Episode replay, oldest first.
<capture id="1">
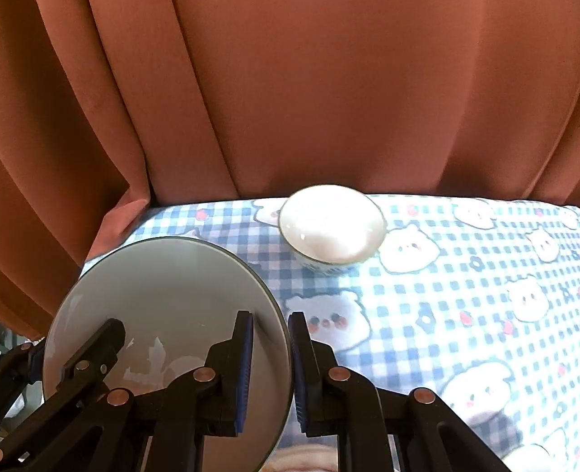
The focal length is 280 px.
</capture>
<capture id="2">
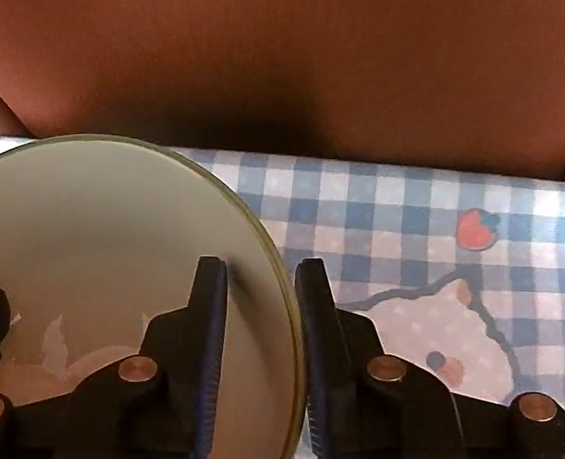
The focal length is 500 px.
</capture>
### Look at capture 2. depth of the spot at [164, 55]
roughly 0.211 metres

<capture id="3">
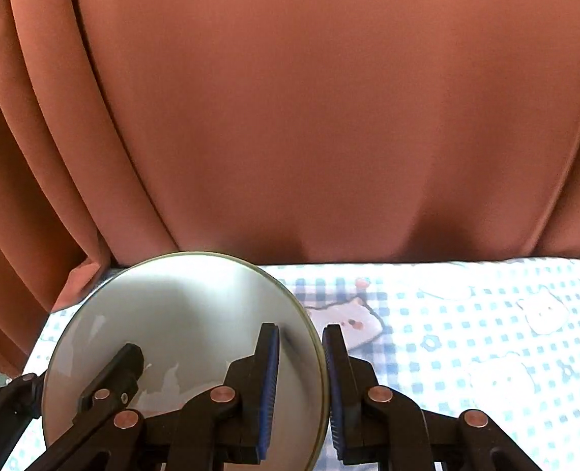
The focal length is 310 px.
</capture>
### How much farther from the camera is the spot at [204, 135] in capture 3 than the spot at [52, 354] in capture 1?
0.244 metres

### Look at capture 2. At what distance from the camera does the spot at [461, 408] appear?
roughly 0.076 metres

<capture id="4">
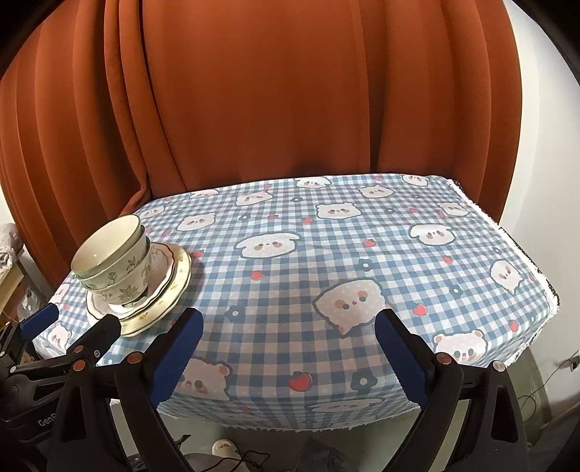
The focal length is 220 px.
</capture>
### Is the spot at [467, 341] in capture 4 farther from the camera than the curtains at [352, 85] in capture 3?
nope

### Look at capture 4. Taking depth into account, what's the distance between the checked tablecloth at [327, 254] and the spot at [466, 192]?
roughly 0.587 metres

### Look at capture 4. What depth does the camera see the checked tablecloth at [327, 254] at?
roughly 0.370 metres

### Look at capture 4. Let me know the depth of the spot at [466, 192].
roughly 0.545 metres

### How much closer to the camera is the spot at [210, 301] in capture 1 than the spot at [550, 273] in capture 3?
0.271 metres

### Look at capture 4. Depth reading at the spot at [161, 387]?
roughly 0.063 metres

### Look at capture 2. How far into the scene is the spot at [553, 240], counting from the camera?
roughly 0.239 metres

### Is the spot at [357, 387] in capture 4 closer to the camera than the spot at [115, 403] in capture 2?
nope

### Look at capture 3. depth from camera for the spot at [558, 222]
roughly 0.396 metres

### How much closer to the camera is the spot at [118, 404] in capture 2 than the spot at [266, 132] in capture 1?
0.277 metres

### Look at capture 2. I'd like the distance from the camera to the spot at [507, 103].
roughly 0.212 metres

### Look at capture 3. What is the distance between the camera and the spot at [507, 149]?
roughly 0.315 metres

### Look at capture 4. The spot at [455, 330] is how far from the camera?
roughly 0.223 metres

